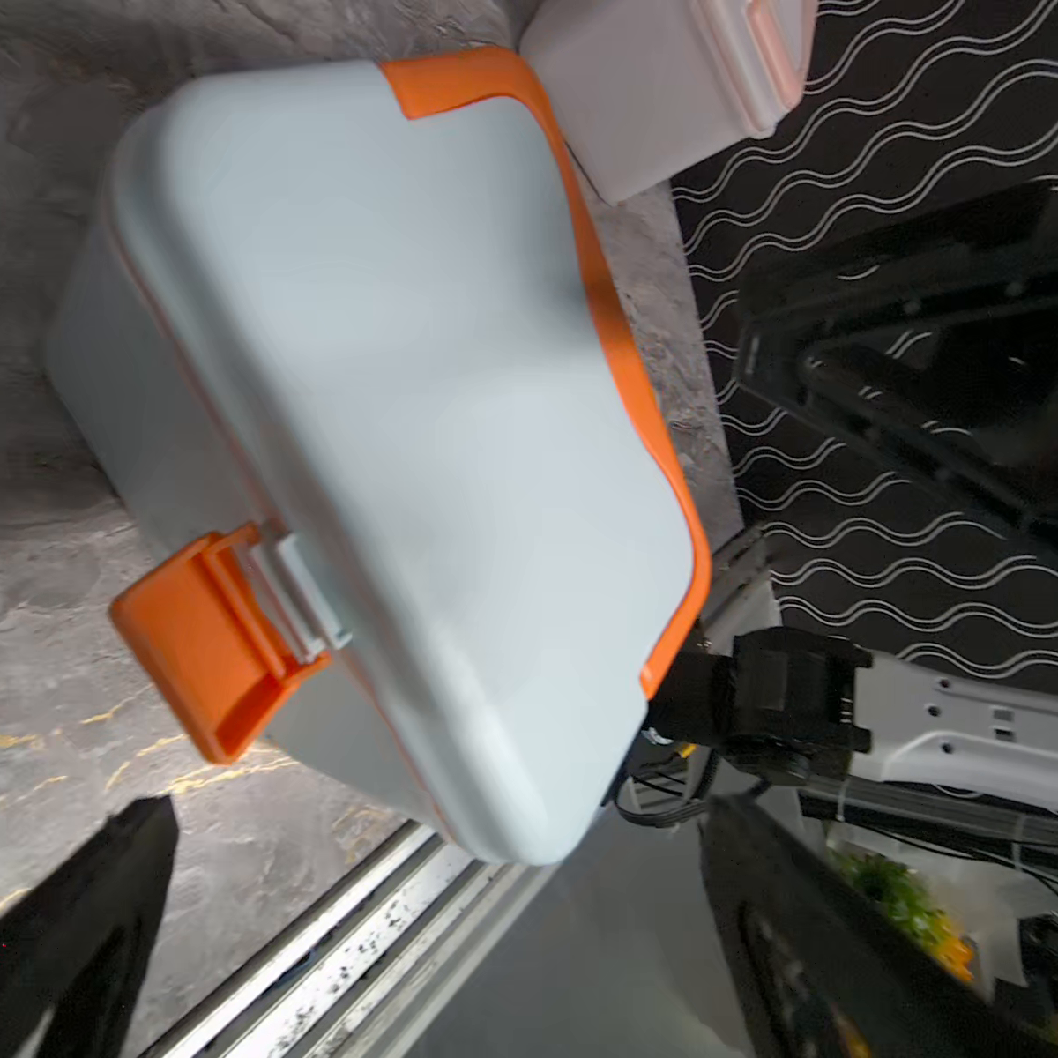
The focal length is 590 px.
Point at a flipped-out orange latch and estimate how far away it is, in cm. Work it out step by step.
Pixel: (219, 663)
Opposite edges: (172, 556), (276, 710)
Size in the image = √((276 − 172)² + (710 − 556)²) = 186 px
Actual size ≈ 4.6 cm
Depth = focal length × actual size / size in the image = 590 × 4.6 / 186 = 14.6 cm
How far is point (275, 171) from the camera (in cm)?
13.2
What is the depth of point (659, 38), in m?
0.400
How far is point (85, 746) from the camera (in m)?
0.225
